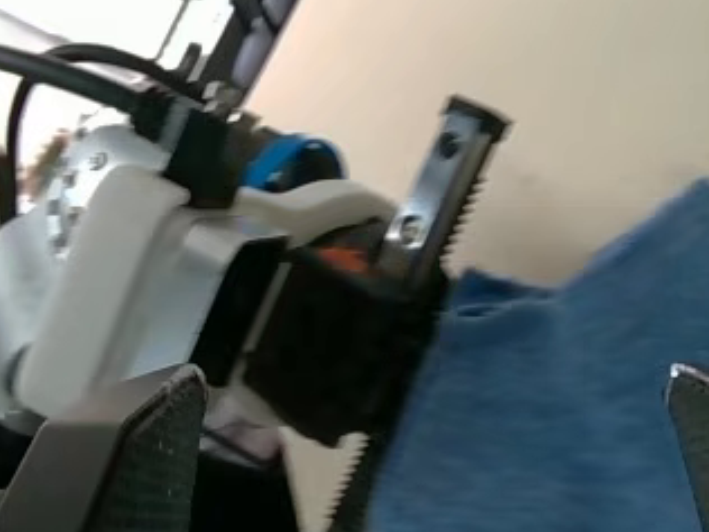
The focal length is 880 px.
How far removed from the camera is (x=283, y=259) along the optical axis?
0.642 ft

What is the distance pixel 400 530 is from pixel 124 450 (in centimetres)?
13.9

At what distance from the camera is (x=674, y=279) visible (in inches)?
7.36

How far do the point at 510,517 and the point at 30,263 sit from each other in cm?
12.2

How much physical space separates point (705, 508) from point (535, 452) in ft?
0.334

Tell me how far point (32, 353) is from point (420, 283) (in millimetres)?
84

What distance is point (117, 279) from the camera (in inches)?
6.91

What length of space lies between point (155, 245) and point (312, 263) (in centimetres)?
3.6

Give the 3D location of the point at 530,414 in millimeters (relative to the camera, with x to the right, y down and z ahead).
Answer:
(40, 34, 198)

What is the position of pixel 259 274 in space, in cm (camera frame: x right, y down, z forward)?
(-2.1, 0.2, 19.0)

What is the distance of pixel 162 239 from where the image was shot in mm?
178

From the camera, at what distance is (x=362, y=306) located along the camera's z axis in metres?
0.191

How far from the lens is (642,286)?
19.2cm

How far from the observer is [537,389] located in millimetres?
199

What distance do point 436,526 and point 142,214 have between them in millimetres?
95

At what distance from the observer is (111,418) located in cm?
7.8

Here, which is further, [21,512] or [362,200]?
[362,200]

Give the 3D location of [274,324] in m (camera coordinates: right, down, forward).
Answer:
(-0.018, 0.013, 0.195)

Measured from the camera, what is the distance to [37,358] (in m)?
0.176
